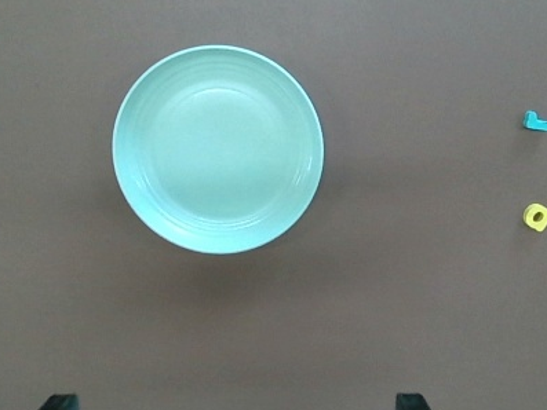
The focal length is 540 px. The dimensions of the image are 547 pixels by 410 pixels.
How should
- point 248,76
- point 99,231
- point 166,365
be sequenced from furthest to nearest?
1. point 166,365
2. point 99,231
3. point 248,76

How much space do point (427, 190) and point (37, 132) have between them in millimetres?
391

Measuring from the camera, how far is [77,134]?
0.521 m

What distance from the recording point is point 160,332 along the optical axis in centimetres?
57.2

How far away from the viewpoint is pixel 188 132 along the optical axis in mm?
519

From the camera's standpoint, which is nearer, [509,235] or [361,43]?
[361,43]

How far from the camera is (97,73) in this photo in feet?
1.665

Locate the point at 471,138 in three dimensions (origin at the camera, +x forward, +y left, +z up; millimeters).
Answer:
(528, -196, 66)

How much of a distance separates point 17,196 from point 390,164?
37.6 centimetres

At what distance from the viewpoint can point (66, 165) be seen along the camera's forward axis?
0.528 m

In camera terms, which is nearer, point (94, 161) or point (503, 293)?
point (94, 161)

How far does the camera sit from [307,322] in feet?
1.878

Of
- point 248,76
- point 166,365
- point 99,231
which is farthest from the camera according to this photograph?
point 166,365

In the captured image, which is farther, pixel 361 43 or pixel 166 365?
pixel 166 365

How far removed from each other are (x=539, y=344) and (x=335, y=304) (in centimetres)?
23.2

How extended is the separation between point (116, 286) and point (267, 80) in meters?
0.264

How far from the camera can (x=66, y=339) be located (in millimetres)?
572

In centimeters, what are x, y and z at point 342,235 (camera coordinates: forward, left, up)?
(55.0, -7.1, -3.2)

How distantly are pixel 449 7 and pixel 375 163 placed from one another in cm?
16.1

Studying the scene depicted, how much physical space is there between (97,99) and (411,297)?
0.378 meters

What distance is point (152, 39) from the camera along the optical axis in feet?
1.643

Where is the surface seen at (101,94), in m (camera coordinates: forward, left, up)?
(0.512, 0.166, 0.107)

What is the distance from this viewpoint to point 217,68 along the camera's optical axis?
498mm
